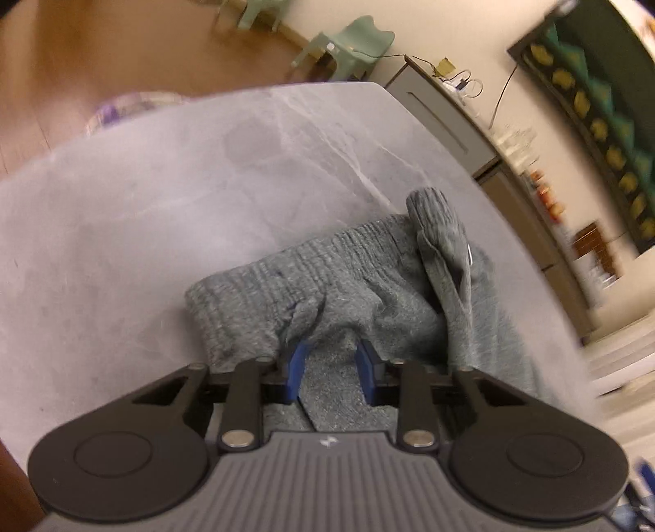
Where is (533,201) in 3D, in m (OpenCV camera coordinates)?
(0.973, -0.378, 1.243)

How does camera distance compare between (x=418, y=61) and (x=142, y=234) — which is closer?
(x=142, y=234)

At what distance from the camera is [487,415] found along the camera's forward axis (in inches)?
2.53

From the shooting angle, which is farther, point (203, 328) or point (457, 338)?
point (457, 338)

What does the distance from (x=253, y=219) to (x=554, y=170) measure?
1.871 m

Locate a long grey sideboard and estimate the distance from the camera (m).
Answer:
(446, 119), 1.252 m

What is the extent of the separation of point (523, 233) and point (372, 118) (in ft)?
4.303

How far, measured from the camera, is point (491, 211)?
0.513 metres

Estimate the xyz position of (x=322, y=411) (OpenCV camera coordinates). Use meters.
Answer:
(-0.005, 0.067, 0.146)

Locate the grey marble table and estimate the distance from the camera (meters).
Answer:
(164, 184), 0.163 meters

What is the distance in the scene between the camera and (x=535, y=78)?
1.106 meters

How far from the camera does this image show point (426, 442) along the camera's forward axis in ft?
0.194

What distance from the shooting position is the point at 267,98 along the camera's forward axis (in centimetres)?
26.7

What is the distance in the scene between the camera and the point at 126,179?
14.8cm

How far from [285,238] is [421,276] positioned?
0.099 metres

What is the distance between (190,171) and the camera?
17.9 cm

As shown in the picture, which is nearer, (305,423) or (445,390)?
(445,390)

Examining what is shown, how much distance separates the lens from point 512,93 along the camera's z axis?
1.256 m

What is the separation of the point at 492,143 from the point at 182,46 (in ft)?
5.093
